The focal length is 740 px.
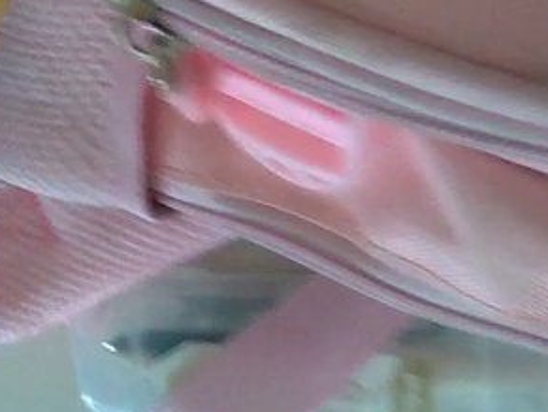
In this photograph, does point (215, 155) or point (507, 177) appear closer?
point (507, 177)

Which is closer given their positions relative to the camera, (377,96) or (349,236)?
(377,96)

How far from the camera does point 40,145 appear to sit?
0.15m

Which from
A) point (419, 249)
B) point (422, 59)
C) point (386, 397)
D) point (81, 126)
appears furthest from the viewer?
point (386, 397)

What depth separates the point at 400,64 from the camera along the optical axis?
0.10 m

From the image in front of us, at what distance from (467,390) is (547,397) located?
0.055 feet

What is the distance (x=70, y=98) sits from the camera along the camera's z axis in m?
0.14

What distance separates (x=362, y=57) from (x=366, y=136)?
24 mm

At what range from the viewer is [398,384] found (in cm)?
18.1

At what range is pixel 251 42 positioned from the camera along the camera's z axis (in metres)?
0.10

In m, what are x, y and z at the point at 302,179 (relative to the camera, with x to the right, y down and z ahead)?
(0.005, -0.005, 0.130)

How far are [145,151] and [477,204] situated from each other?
6.4cm

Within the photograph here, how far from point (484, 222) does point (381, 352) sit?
0.08 metres

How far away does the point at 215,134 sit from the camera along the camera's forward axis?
0.14 m

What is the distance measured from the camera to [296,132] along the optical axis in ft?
0.42

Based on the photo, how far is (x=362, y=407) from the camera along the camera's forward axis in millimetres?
185

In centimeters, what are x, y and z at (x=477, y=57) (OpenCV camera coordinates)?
(2.5, -1.8, 9.4)

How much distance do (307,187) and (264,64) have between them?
3.1 centimetres

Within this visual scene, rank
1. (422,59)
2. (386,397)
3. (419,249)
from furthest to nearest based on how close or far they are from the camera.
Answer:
(386,397), (419,249), (422,59)

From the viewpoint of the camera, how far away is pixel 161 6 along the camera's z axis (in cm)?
10.7

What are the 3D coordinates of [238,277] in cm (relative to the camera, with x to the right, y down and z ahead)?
(-1.0, 1.9, 19.7)
